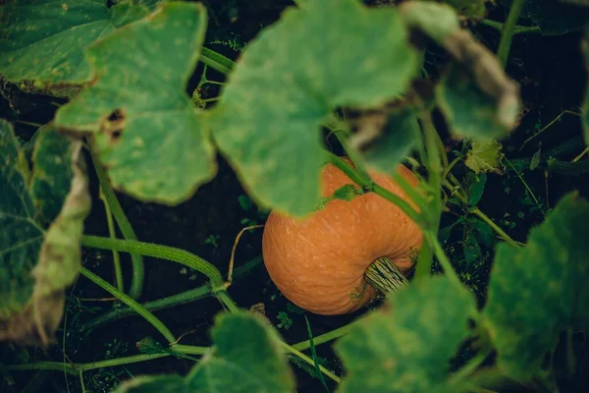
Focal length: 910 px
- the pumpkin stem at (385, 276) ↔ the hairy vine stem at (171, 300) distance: 29.7 cm
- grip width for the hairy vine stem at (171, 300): 1.4 cm
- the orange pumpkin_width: 21.3 cm
